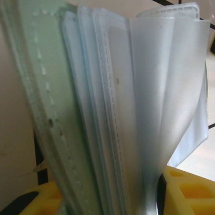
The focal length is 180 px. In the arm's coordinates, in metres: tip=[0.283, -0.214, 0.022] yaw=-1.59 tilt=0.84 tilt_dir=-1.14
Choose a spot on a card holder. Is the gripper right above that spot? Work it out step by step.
Card holder: at (54, 112)
Going straight down, the gripper lands at: (132, 173)
Gap right in the picture ≈ -0.041 m
Gap up in the picture ≈ 0.038 m
Picture right, in the arm's axes = (cos(yaw), sin(yaw)) = (cos(-1.59), sin(-1.59)) = (-0.019, -1.000)
Picture up, in the arm's axes = (-sin(yaw), cos(yaw)) = (1.000, -0.019)
Move = gap right * picture right + gap up * picture up = -0.041 * (-0.019, -1.000) + 0.038 * (1.000, -0.019) = (0.039, 0.040) m
New position = tip + move = (0.283, -0.214) + (0.039, 0.040) = (0.322, -0.174) m
Length of the move = sqrt(0.039^2 + 0.040^2) = 0.056 m
Lined up (within 0.02 m)? 0.056 >= 0.02, so no
